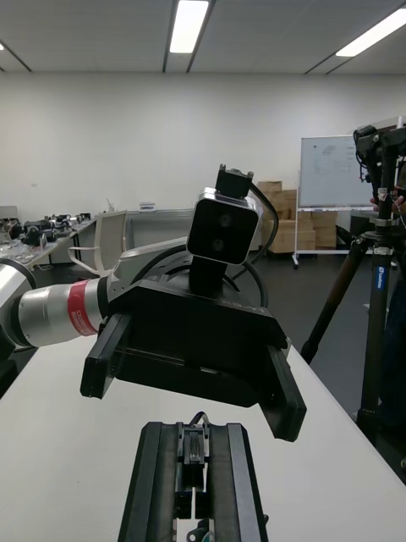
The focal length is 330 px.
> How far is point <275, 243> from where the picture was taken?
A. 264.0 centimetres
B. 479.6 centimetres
B.
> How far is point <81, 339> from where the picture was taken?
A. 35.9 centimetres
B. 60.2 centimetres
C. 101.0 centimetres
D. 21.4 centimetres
C.
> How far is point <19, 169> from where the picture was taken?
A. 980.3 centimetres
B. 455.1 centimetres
B.
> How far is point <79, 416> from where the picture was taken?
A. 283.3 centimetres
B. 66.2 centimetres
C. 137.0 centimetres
B.
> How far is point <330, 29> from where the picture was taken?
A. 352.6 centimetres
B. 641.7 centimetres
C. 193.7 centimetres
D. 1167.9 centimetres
A.
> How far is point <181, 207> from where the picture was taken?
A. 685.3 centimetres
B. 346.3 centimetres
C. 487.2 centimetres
C.
